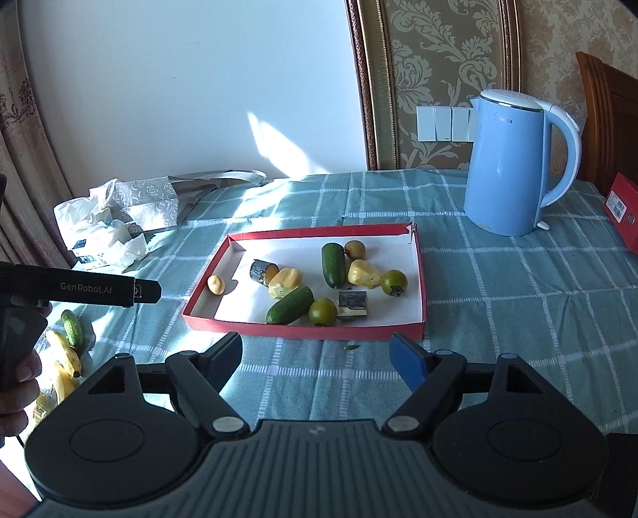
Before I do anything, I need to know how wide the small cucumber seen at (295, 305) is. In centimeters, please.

3.1

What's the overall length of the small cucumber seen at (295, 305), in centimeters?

6.5

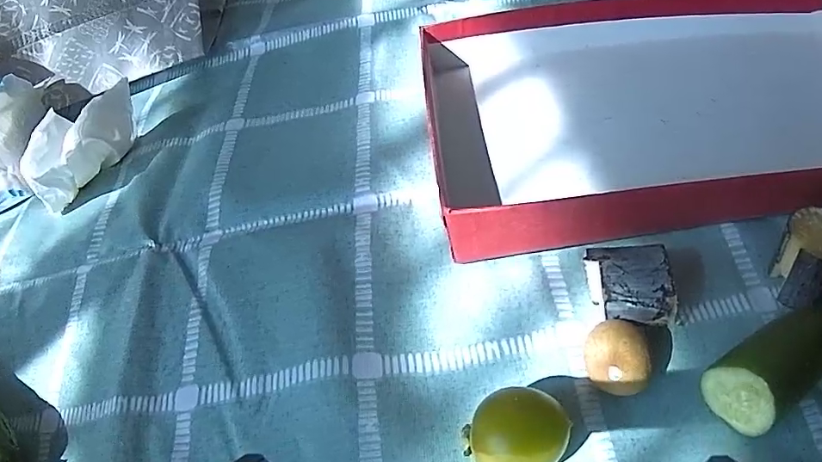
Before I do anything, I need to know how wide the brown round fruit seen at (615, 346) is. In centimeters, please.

2.6

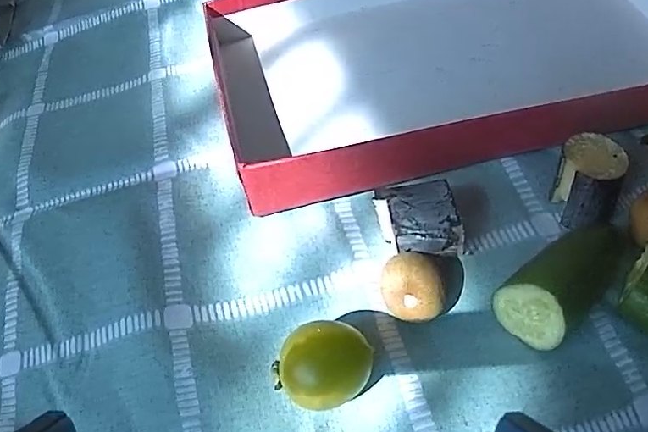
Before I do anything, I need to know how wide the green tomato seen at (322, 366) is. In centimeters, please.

3.5

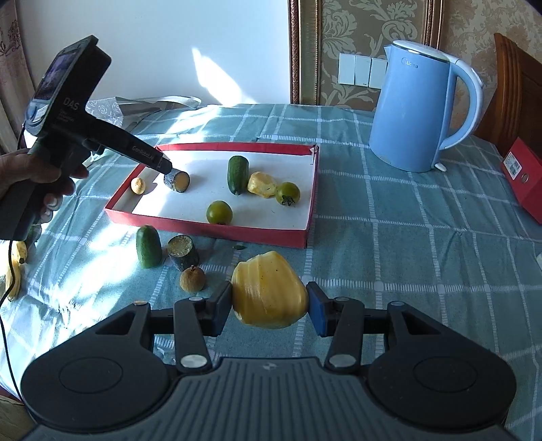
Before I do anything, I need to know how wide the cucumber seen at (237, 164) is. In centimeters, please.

3.4

